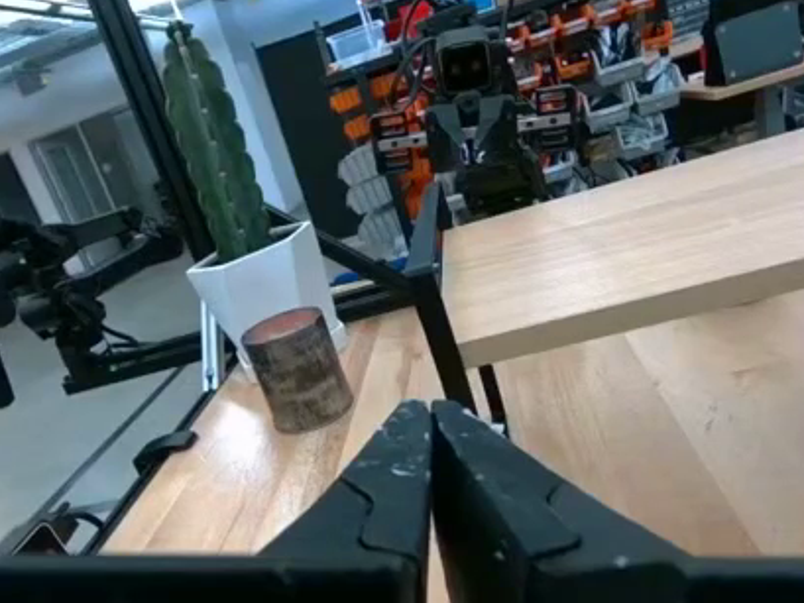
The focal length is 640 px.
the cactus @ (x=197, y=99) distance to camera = 62.7 cm.
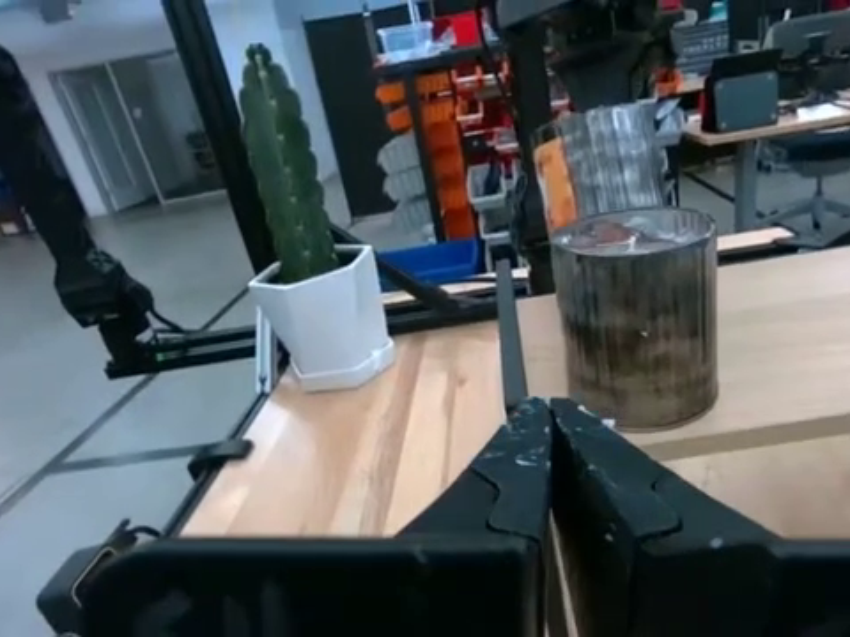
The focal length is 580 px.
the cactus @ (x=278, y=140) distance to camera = 59.1 cm.
